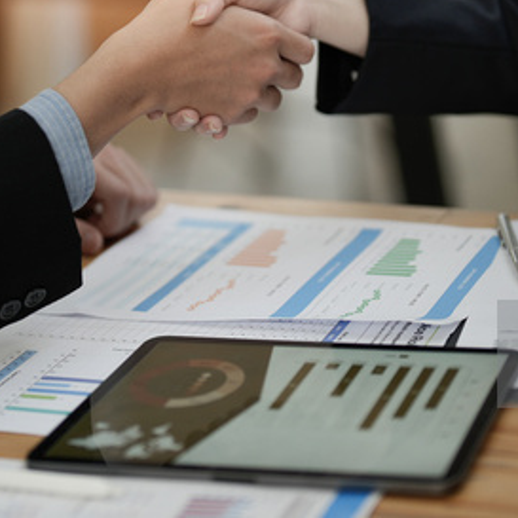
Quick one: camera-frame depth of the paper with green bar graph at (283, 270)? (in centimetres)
The depth is 152 cm.
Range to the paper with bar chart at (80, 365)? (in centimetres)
Somewhere near 136 cm.
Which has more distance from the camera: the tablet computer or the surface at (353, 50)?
The surface at (353, 50), by depth.
